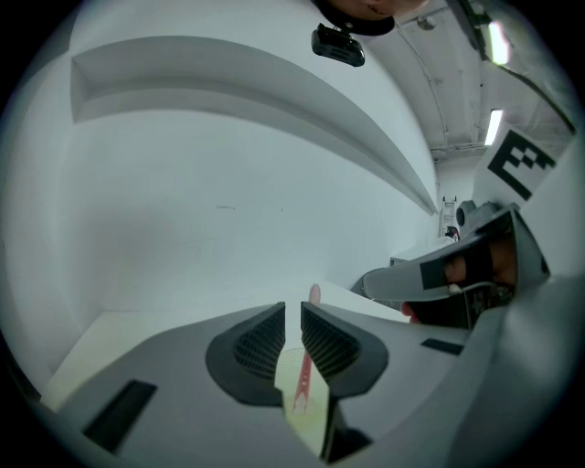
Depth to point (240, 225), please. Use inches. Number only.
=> 14.7
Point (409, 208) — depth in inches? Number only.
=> 45.1
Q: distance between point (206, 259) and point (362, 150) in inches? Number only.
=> 34.4
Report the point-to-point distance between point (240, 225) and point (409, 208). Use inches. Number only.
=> 61.3
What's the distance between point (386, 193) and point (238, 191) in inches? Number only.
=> 36.2
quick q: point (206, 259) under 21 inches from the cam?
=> Yes.
